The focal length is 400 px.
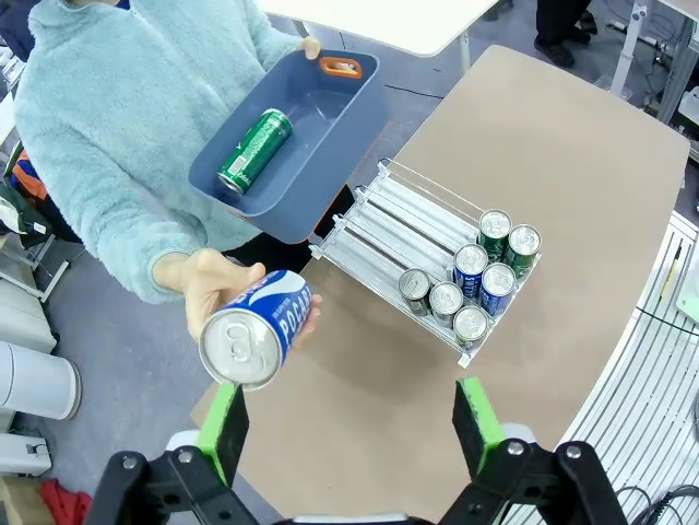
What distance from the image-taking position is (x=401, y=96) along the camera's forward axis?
6.839 ft

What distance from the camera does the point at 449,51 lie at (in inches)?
83.47

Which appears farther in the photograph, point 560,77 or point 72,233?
point 72,233

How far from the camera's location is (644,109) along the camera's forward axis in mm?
1637

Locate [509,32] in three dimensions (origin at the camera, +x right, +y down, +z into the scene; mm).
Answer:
(1016, -1496, 2085)

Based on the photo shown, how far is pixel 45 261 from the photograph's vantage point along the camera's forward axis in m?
2.358

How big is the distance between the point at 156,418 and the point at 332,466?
4.754ft

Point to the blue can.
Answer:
[258,330]

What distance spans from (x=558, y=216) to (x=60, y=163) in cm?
88.9

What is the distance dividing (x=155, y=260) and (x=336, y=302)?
1.273 feet

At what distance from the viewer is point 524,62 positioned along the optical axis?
0.861 m

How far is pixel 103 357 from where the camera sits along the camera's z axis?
1897 millimetres

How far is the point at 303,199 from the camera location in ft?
1.767

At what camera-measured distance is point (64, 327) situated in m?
2.069

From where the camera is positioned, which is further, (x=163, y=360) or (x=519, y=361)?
(x=163, y=360)

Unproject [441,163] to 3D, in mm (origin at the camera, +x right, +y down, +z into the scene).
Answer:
(192, -216, 809)

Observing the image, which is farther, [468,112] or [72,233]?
[72,233]

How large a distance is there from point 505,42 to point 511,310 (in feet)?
7.005
